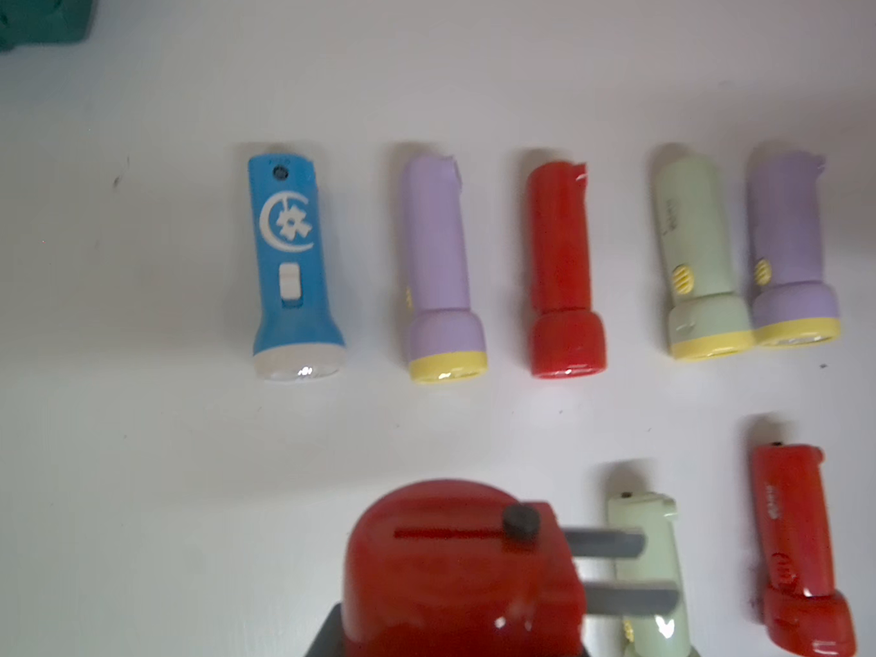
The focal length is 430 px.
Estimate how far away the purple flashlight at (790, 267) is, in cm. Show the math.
Real size ≈ 12.3 cm
Endpoints: (780, 152), (798, 344)
Size in pixels = √((798 − 780)² + (344 − 152)²) = 193 px
Depth = focal length × real size ÷ size in pixels = 430 × 12.3 ÷ 193 = 27.4 cm
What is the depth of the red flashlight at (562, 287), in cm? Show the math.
Real size ≈ 12.1 cm
Endpoints: (554, 161), (569, 376)
Size in pixels = √((569 − 554)² + (376 − 161)²) = 216 px
Depth = focal length × real size ÷ size in pixels = 430 × 12.1 ÷ 216 = 24.1 cm
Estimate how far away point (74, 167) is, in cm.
24.3
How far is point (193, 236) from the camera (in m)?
0.251
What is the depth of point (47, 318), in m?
0.237
